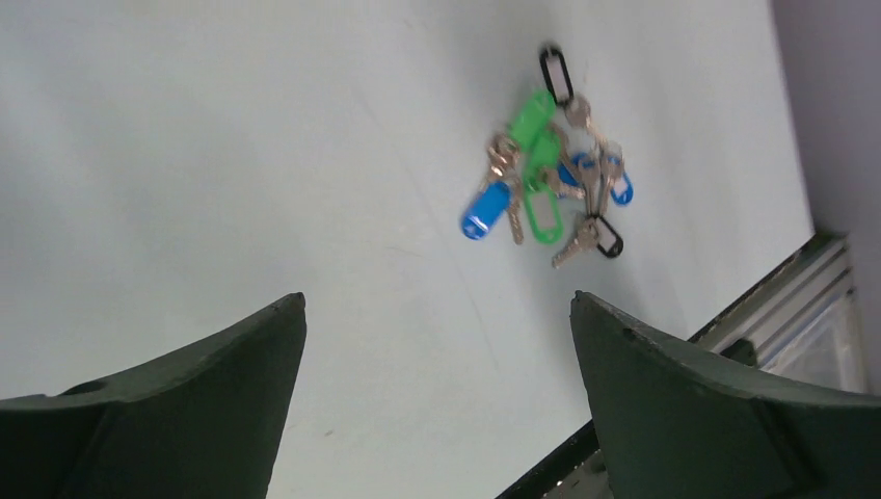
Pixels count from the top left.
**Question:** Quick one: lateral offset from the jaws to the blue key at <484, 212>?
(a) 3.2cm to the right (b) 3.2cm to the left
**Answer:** a

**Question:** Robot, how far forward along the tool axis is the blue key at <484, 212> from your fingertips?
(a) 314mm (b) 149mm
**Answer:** b

